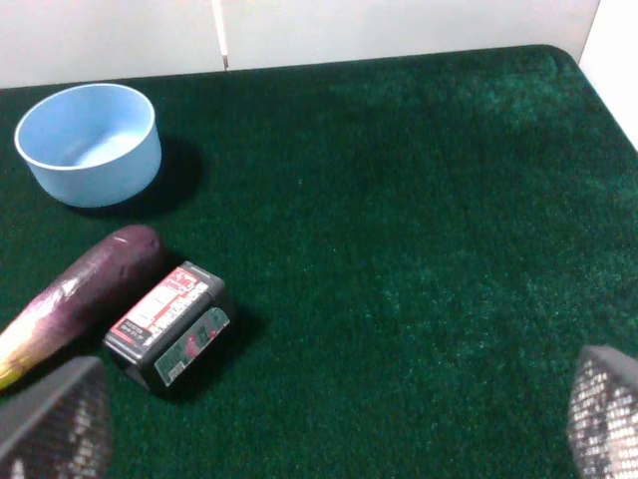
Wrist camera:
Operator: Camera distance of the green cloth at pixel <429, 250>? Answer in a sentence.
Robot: That's 47.9 centimeters.
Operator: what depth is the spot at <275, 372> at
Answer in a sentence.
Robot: I'd say 41.3 centimeters.
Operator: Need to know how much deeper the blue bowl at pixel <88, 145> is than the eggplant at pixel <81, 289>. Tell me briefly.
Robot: Roughly 15.1 centimeters.
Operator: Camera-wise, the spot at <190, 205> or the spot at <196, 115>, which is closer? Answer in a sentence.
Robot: That would be the spot at <190, 205>.
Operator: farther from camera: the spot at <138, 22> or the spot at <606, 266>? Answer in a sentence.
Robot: The spot at <138, 22> is the farther one.
